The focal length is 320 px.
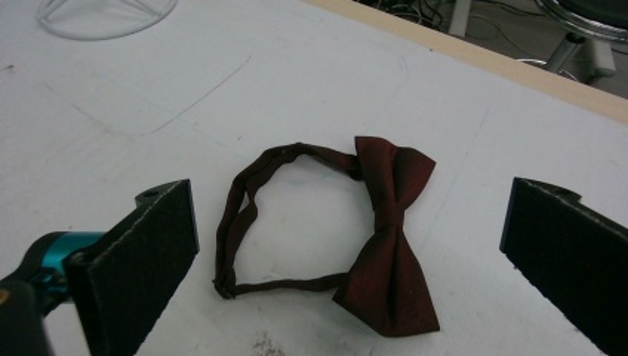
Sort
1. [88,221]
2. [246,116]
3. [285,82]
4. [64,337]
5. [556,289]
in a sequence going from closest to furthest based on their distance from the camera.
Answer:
[556,289], [64,337], [88,221], [246,116], [285,82]

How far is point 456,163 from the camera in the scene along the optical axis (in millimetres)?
230

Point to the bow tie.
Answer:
[388,223]

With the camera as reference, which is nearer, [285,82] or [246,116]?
[246,116]

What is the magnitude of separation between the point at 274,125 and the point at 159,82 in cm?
11.3

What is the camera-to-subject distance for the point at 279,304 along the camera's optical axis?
17.3cm

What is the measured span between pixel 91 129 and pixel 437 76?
287 millimetres

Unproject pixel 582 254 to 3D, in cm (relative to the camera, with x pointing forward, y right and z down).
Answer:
(7.1, 5.9, 1.7)

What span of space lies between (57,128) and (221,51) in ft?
0.484

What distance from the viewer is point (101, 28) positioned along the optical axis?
319 mm

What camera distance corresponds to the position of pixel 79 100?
0.260 m

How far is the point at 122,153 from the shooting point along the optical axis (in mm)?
230

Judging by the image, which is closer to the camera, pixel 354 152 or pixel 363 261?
pixel 363 261

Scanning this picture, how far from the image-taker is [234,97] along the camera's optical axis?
0.266 meters

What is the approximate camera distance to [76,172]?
8.65 inches

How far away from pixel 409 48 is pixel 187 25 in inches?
8.77

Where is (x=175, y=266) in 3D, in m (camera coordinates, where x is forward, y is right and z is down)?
(0.079, -0.034, 0.022)

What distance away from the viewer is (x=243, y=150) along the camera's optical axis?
23.3 centimetres
